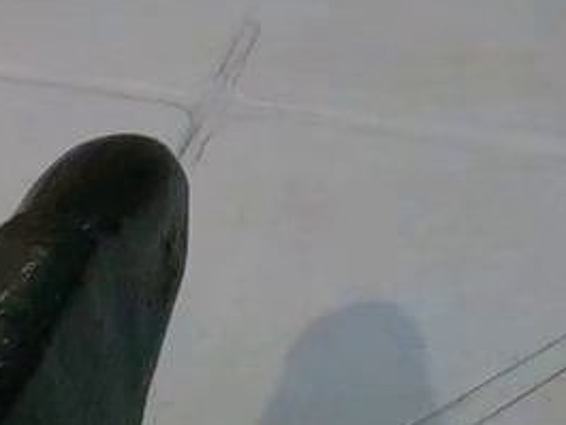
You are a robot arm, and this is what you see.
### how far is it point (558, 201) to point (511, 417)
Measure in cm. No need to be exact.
5

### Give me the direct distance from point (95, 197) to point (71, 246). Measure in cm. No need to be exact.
1

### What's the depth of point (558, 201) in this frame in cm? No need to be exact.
16

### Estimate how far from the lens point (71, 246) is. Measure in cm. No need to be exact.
8

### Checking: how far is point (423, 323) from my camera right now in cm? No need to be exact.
14

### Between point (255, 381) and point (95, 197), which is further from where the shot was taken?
point (255, 381)

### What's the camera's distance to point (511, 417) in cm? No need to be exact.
12

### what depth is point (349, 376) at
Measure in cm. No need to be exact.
13

